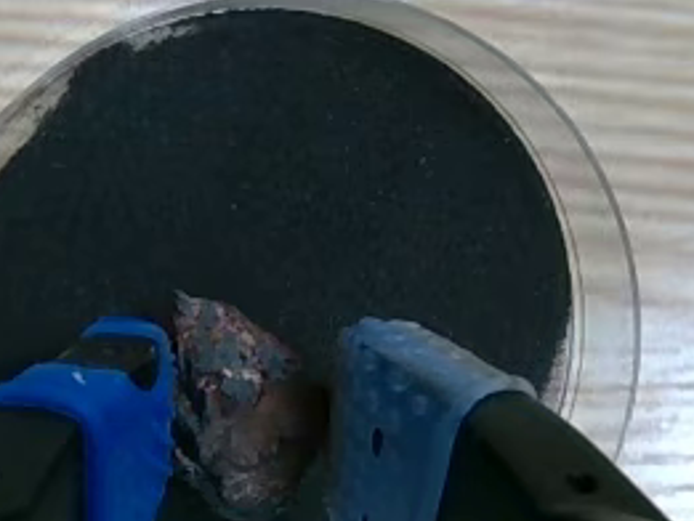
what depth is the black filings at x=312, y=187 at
Around 13.1cm.

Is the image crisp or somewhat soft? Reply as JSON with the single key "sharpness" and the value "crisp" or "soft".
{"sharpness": "soft"}

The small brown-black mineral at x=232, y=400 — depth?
Around 14.3cm.

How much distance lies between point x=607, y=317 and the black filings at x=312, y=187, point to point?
Around 4.6cm.

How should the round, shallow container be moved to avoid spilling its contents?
Slowly, keeping it level

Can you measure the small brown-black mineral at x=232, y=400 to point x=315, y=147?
Around 3.7cm.

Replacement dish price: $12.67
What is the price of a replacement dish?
A replacement dish costs $12.67.

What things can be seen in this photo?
A rough reddish-brown and grey rock between two blue gripper fingers, and a clear round dish of black material on a pale, streaked surface.

